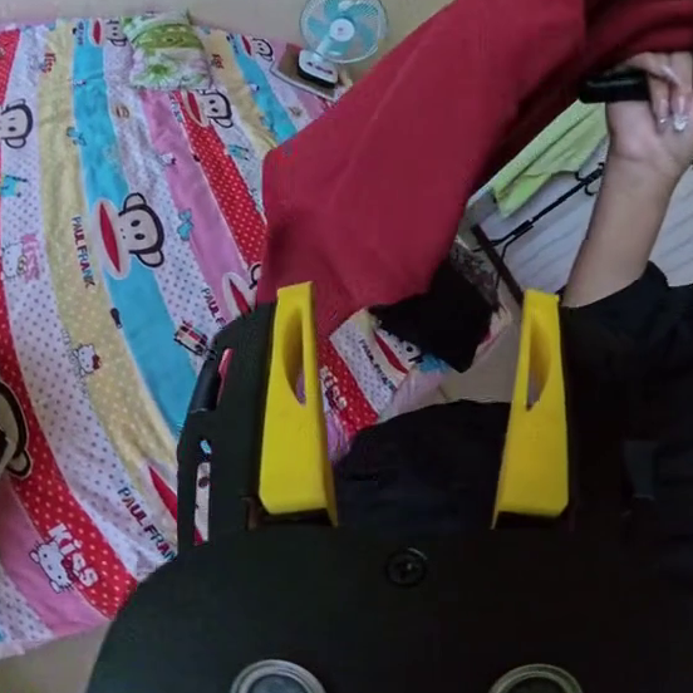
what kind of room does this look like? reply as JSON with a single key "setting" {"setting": "bedroom"}
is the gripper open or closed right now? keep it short open
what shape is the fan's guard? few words round
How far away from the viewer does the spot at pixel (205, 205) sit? approximately 30.6 inches
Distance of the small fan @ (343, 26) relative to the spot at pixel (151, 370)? approximately 49.7 inches
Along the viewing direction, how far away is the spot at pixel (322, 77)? approximately 45.7 inches
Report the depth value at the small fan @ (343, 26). approximately 37.3 inches
